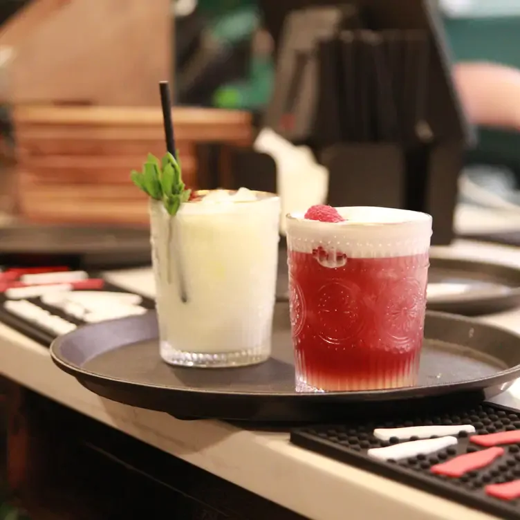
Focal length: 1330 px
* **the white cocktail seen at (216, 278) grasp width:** 72 mm.
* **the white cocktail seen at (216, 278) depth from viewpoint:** 778 mm.
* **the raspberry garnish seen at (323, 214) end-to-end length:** 20 mm.
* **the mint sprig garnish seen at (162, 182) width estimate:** 31 mm.
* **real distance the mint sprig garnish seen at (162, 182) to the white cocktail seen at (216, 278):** 65 mm.
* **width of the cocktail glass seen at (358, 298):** 72 mm.
